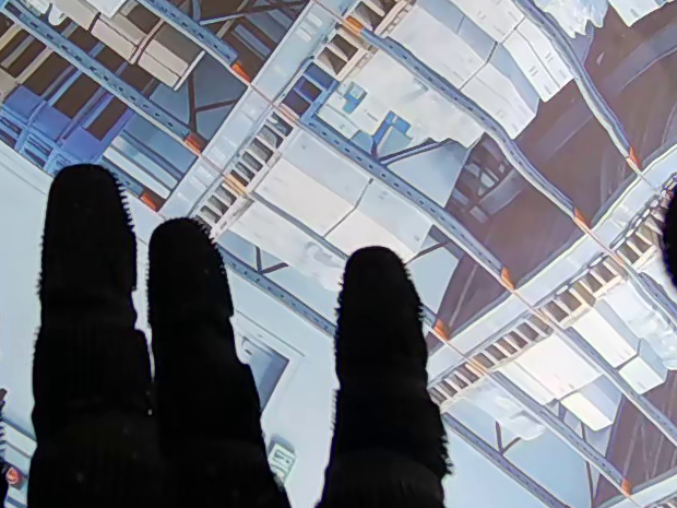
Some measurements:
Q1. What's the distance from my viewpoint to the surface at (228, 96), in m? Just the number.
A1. 0.544

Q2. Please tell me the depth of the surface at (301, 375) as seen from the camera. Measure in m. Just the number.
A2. 0.520

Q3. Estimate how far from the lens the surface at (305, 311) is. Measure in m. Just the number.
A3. 0.536

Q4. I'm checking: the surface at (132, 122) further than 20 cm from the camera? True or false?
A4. true

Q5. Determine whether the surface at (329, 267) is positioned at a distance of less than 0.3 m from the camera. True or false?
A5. false

